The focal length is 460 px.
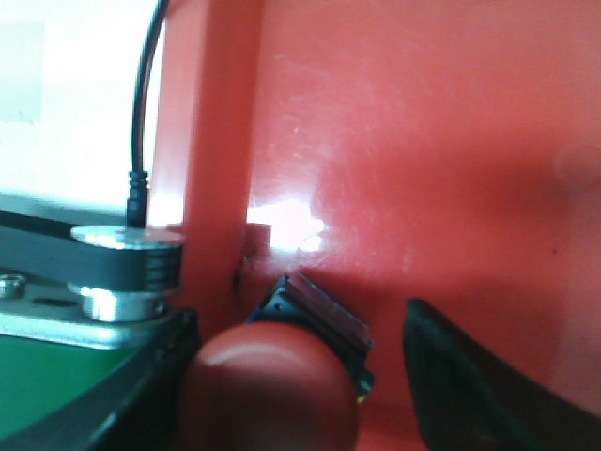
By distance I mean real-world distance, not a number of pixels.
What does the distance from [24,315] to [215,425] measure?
5.5 cm

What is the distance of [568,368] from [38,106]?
22.0 cm

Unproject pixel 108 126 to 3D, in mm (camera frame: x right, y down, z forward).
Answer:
(-75, -35, 184)

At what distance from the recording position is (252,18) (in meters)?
0.167

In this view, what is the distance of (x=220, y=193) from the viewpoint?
0.525ft

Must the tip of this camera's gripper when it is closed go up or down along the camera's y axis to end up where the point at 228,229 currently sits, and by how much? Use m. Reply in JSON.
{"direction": "up", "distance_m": 0.027}

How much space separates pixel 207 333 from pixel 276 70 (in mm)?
97

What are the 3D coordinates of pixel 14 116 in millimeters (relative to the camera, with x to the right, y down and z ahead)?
(-115, -40, 189)

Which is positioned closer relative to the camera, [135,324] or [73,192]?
[135,324]

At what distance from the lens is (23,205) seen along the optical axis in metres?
0.189

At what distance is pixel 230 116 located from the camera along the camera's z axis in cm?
16.1

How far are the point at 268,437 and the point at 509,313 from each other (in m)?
0.107

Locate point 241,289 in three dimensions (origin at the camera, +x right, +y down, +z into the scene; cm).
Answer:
(-2.1, 2.8, 17.5)

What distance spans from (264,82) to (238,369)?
113 millimetres

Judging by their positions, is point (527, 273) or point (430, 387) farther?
point (527, 273)

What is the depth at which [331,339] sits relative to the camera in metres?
0.130

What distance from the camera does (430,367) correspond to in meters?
0.096

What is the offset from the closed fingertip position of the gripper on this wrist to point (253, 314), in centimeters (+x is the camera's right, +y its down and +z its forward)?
(-1.6, -0.2, 2.2)

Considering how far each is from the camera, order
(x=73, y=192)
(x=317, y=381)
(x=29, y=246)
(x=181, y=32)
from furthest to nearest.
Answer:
(x=73, y=192)
(x=181, y=32)
(x=29, y=246)
(x=317, y=381)

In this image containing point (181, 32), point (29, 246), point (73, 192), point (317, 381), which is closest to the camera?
point (317, 381)

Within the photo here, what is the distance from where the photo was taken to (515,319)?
0.161 meters

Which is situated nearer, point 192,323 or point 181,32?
point 192,323

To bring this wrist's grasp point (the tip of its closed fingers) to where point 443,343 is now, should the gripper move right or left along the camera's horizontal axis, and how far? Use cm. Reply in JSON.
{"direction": "right", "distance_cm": 2.5}

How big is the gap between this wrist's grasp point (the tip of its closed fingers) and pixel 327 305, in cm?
3.8

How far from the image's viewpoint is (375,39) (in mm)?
167

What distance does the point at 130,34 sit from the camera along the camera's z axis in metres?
0.182

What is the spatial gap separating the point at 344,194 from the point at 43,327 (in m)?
0.103
